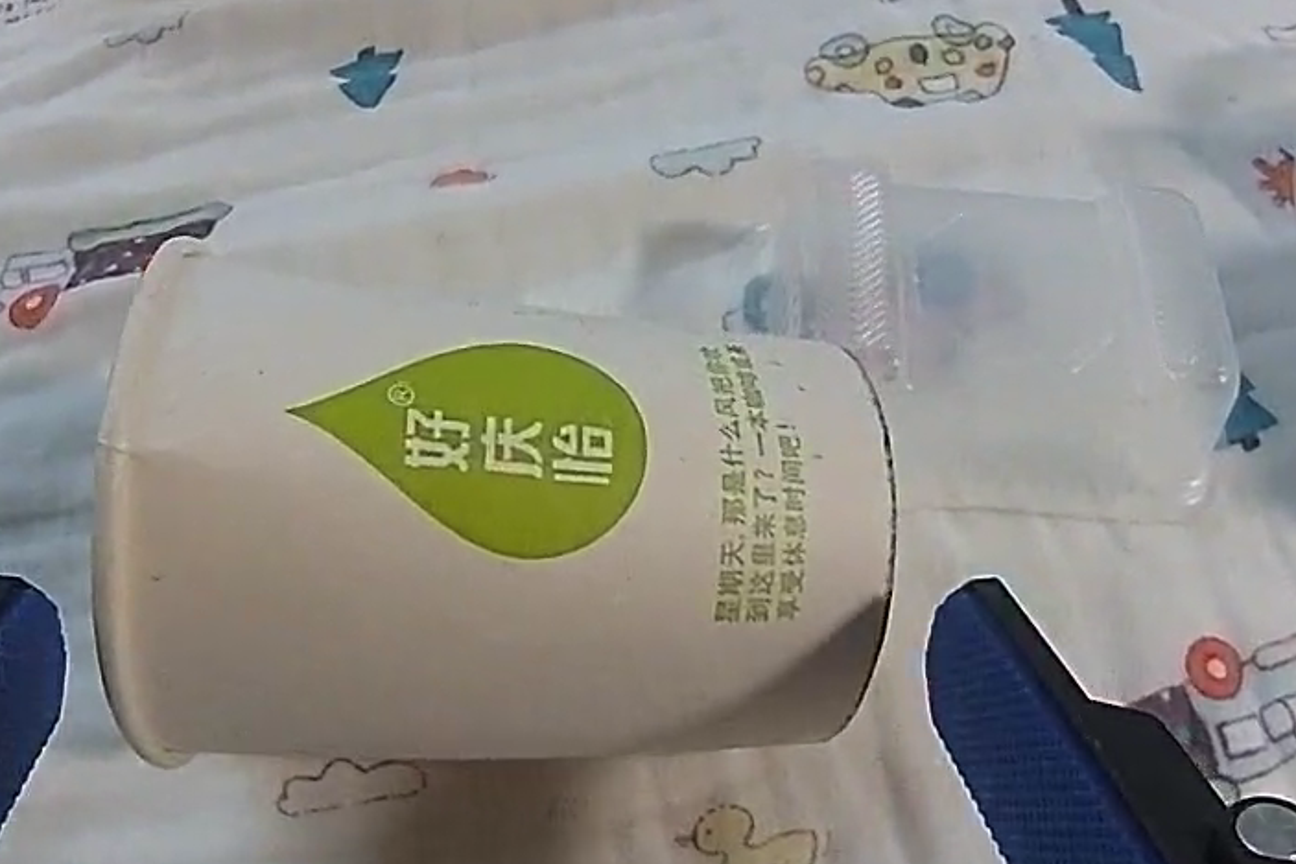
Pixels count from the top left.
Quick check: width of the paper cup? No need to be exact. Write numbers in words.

Two inches

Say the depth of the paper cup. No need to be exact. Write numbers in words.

Four inches

